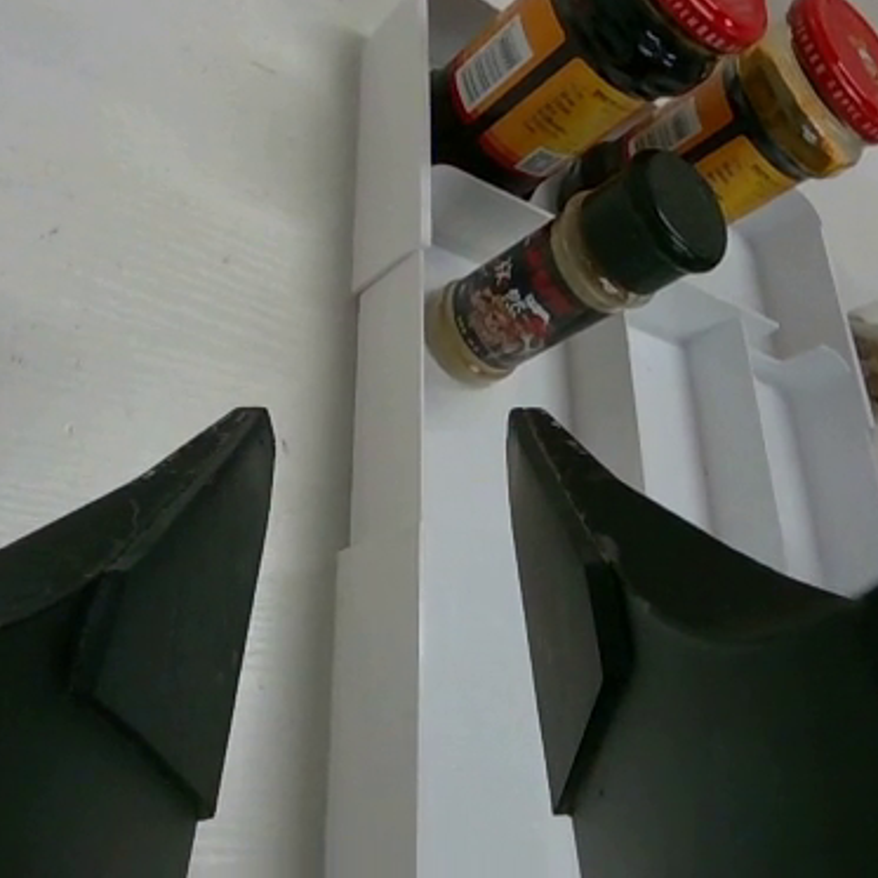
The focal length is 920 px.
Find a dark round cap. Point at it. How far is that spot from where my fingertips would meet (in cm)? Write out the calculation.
Where the fingertips would meet: pixel (386, 429), depth ≈ 14.9 cm
Dark round cap: pixel (655, 224), depth ≈ 25.7 cm
Ahead = object depth - fingertip depth = 25.7 - 14.9 = 10.8 cm
Right of the fingertips ≈ 7.2 cm
Down from the fingertips ≈ -4.5 cm
Distance = √(ahead² + right² + down²) = √(10.8² + 7.2² + (-4.5)²) = 13.7 cm
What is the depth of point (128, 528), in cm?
9.3
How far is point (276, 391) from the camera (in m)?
0.291
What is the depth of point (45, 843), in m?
0.070
